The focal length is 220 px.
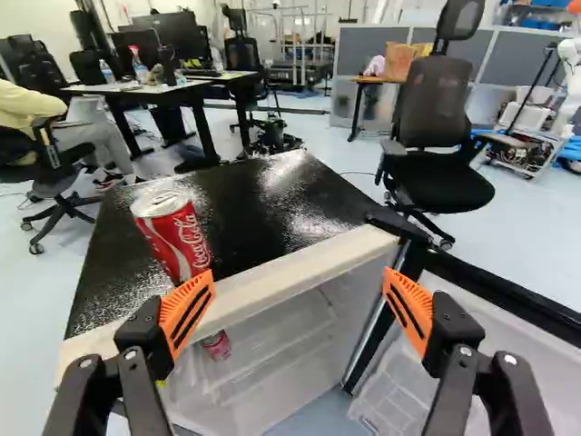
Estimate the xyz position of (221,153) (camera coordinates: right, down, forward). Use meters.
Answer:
(-0.941, -0.897, 2.612)

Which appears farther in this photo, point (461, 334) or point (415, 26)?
point (415, 26)

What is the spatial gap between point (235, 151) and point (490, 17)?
3.729 meters

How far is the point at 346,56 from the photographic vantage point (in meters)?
2.788

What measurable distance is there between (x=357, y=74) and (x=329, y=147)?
109.6 centimetres

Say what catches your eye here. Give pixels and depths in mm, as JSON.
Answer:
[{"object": "desk", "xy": [163, 89], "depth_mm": 1391}]

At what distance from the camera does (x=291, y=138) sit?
2.485 meters

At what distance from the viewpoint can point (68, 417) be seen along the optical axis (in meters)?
0.075

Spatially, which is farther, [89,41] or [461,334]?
[89,41]

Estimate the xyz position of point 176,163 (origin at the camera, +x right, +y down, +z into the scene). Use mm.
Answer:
(-1393, -721, 2454)

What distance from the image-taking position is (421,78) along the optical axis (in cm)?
113.0

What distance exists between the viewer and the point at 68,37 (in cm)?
379.4

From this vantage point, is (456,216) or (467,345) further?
(456,216)

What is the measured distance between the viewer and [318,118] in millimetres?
3833

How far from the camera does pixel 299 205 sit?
1.306 ft

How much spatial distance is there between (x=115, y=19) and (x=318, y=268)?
7.099m

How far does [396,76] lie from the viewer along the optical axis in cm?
231.3

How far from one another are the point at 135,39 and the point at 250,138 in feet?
4.171
